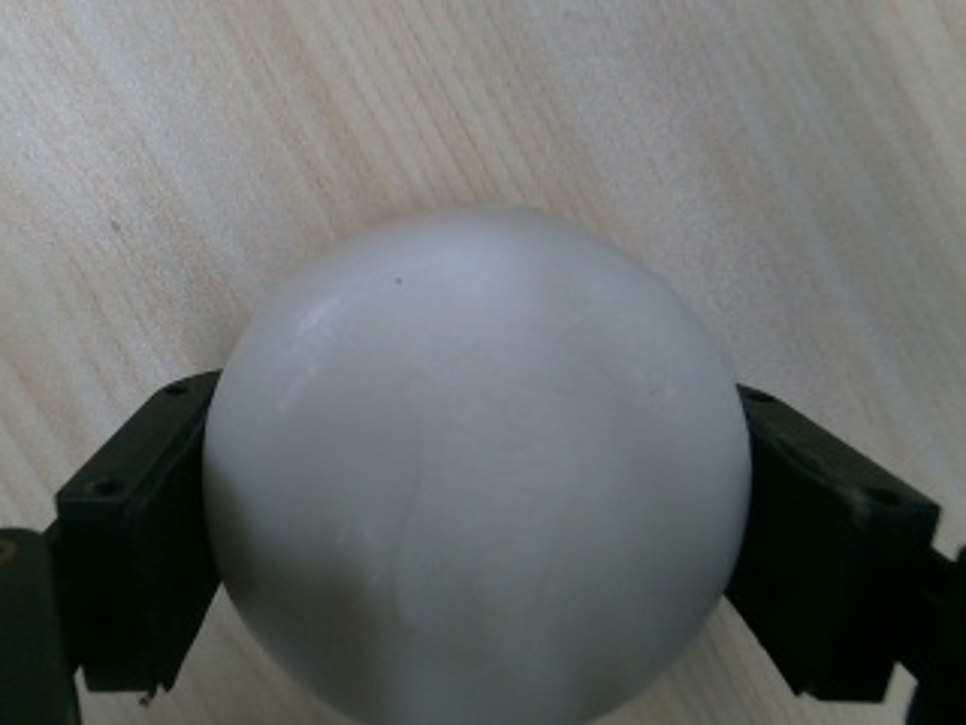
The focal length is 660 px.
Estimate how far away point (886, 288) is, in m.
0.101
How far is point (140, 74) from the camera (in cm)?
9.8
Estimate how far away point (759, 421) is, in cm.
8.1
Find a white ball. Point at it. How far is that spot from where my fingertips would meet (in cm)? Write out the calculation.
Where the fingertips would meet: at (443, 400), depth ~ 11.2 cm
White ball: at (478, 436), depth ~ 6.5 cm
Ahead = object depth - fingertip depth = 6.5 - 11.2 = -4.7 cm
Right of the fingertips ~ 0.0 cm
Down from the fingertips ~ 0.1 cm
Straight-line distance = sqrt(ahead**2 + right**2 + down**2) = sqrt((-4.7)**2 + 0.0**2 + 0.1**2) = 4.7 cm
